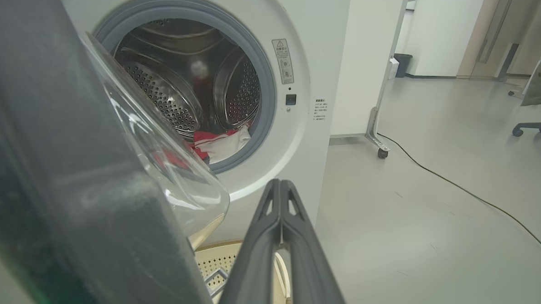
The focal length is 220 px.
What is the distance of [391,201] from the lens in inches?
29.81

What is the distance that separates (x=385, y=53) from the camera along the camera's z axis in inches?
36.29

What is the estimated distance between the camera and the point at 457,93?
1892 millimetres

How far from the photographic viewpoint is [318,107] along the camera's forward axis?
0.418 metres

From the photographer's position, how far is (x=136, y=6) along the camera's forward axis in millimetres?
287

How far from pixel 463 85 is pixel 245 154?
2.723m

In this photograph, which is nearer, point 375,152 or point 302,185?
point 302,185

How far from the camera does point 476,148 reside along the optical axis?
3.467ft

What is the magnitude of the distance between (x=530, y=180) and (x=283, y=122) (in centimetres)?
112.1

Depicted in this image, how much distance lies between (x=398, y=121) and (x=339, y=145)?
535 millimetres

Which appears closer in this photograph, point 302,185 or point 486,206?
point 302,185

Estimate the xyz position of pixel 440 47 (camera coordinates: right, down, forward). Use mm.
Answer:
(1738, -1069, 2211)

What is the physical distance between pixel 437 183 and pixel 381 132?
46.0cm

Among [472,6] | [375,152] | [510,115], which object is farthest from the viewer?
[472,6]

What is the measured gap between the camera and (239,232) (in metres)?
0.512

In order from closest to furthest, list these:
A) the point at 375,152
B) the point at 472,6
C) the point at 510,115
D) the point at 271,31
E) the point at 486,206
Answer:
the point at 271,31 → the point at 486,206 → the point at 375,152 → the point at 510,115 → the point at 472,6

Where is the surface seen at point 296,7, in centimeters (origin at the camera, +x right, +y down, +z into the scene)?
(4.0, -21.6, 33.6)

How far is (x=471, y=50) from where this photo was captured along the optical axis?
225.1 cm

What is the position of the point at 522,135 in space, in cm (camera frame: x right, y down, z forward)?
(145.9, -9.8, 119.2)

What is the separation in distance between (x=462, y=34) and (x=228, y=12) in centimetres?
290.5

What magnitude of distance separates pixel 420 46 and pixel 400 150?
181.4 centimetres

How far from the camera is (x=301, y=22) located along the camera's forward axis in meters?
0.347
